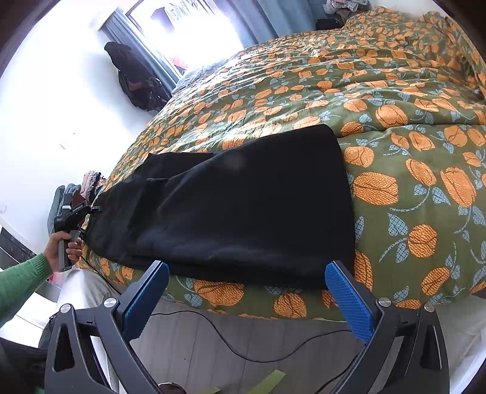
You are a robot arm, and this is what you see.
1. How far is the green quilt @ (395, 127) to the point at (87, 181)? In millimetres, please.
My estimate is 2036mm.
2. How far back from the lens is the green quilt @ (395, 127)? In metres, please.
Somewhere near 0.156m.
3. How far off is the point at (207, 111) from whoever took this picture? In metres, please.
0.460m from the camera.
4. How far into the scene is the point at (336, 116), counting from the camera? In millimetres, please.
About 208mm.
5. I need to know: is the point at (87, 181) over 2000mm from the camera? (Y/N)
N
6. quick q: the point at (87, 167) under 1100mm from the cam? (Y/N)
N
